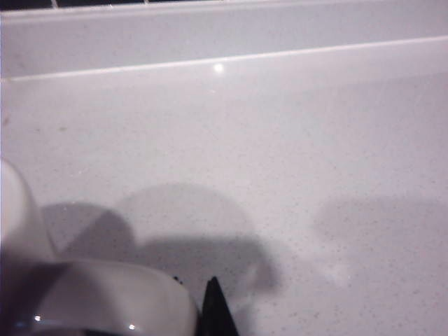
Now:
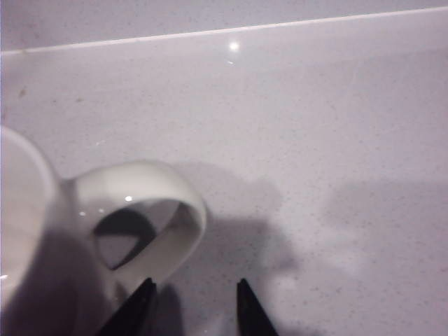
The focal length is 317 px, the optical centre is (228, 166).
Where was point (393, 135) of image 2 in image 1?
[366, 161]
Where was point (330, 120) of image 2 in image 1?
[306, 147]
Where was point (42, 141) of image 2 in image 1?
[24, 169]
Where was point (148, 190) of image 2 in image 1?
moved
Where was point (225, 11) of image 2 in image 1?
[207, 43]
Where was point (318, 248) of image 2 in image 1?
[295, 274]
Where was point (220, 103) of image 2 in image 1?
[202, 131]
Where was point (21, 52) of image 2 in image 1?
[5, 80]
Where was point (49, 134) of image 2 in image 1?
[31, 163]
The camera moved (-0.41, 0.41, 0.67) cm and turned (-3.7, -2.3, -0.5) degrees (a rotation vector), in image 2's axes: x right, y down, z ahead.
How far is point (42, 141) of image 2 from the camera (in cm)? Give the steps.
Same point in image 1: (24, 169)
Lens distortion: small
With the camera's turn undone = (24, 169) rotated by (3.7, 2.3, 0.5) degrees = (41, 147)
Parallax in y = 147 - 141 = 6 px, too small to triangulate
Estimated depth ≈ 21.6 cm
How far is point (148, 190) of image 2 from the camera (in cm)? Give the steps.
Same point in image 1: it moved, so can't triangulate
Estimated depth ≈ 9.8 cm
